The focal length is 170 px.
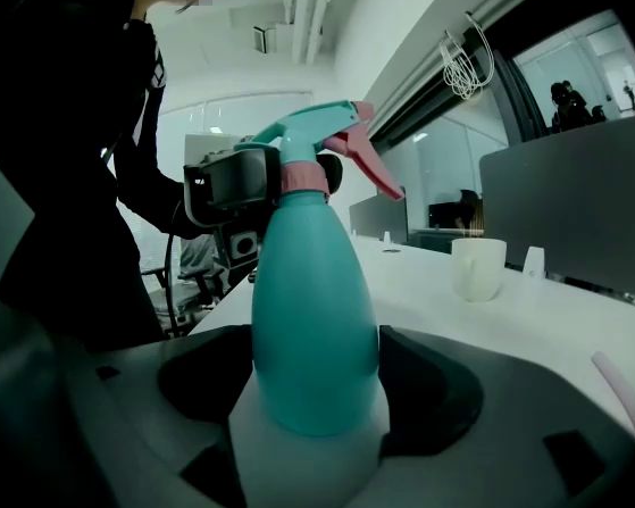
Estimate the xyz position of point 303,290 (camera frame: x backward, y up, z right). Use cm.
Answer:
(-6.7, -1.4, -0.5)

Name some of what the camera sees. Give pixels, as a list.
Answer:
- collar [302,175]

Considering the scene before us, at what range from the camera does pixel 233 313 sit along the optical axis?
0.239 meters

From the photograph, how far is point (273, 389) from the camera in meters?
0.067

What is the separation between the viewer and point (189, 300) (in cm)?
98.9

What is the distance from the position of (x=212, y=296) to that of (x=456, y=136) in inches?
84.21

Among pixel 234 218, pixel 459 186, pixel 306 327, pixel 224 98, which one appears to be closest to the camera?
pixel 306 327

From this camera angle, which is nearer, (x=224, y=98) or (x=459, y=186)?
(x=459, y=186)

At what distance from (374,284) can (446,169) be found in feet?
4.281

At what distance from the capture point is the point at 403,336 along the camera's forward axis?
66 mm

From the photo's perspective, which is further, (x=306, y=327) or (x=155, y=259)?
(x=155, y=259)

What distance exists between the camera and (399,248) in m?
0.649

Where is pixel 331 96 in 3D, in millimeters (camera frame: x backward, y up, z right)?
(-1438, 1706, 154)

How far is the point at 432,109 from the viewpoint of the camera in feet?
2.932

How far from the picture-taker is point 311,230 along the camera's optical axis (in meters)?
0.074

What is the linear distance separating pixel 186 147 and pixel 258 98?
2.073 meters

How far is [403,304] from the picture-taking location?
0.734ft

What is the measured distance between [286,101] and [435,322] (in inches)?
85.02
